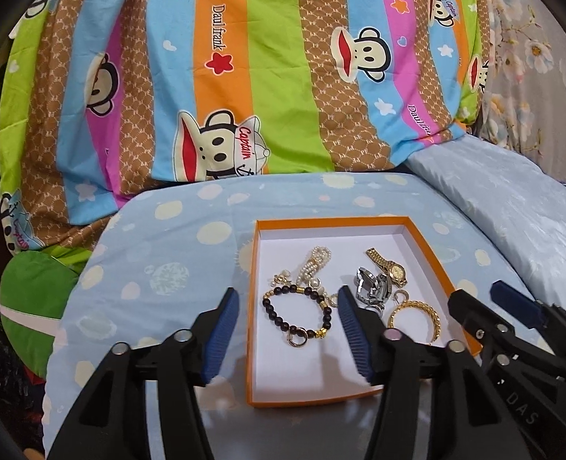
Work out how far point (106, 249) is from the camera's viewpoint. 280 mm.
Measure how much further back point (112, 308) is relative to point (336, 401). 71 mm.
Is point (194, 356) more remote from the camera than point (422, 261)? No.
